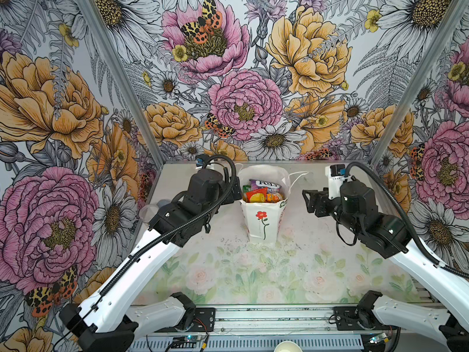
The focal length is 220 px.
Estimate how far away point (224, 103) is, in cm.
100.1
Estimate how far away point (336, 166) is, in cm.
57.6
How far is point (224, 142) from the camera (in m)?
1.17
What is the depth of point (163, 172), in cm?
117.5
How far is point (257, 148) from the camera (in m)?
1.20
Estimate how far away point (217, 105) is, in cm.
100.6
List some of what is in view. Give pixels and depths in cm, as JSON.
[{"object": "orange mango snack bag", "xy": [270, 197], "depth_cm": 82.6}]
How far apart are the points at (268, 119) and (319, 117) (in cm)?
24.6
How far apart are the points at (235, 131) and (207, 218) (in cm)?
69.3
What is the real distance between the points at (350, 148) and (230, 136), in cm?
65.3
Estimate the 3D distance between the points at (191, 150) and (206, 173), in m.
0.78
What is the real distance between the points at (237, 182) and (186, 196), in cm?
16.2
